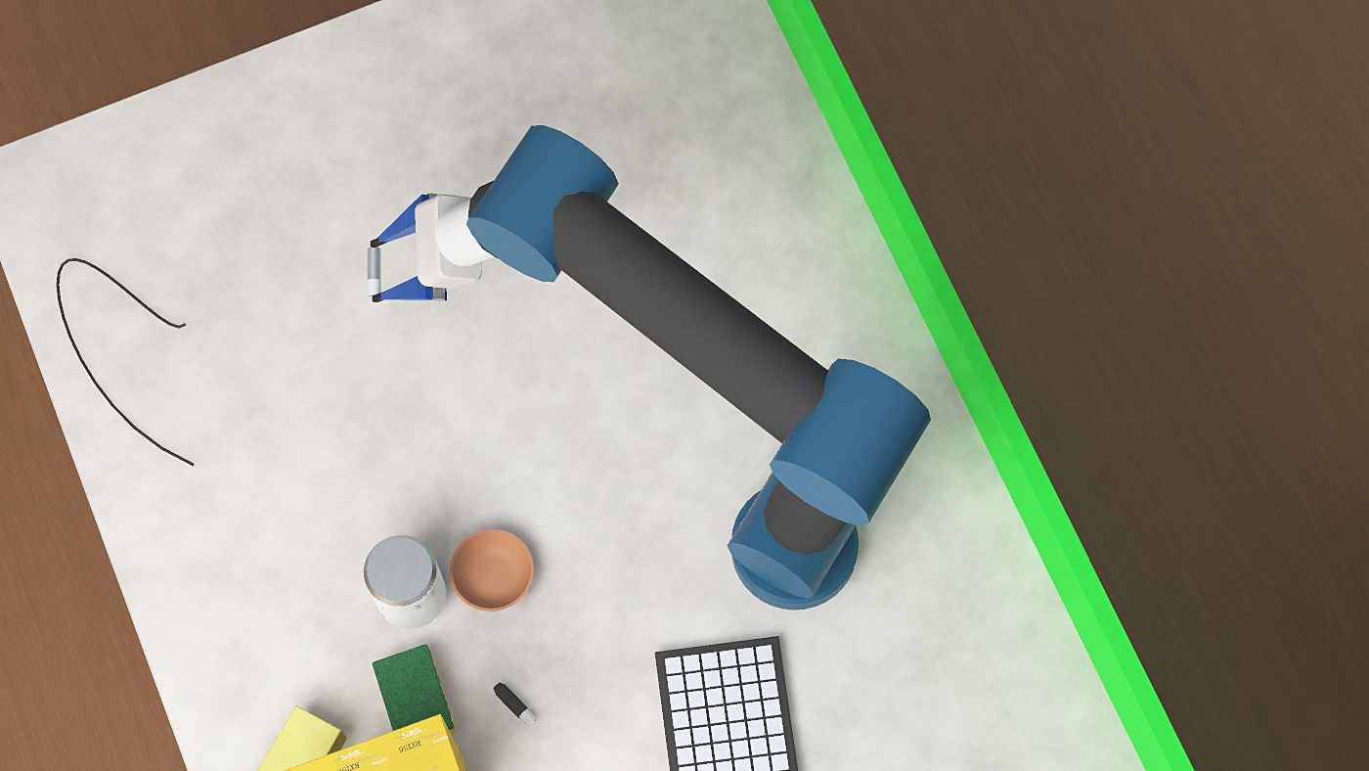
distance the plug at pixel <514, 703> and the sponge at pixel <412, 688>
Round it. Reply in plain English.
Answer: They're about 0.1 m apart.
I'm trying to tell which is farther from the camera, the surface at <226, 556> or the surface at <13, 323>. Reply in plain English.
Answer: I'd go with the surface at <13, 323>.
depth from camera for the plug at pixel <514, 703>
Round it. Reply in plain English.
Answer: The plug at pixel <514, 703> sits about 2.6 m away.
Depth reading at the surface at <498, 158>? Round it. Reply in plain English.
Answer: Depth: 2.8 m.
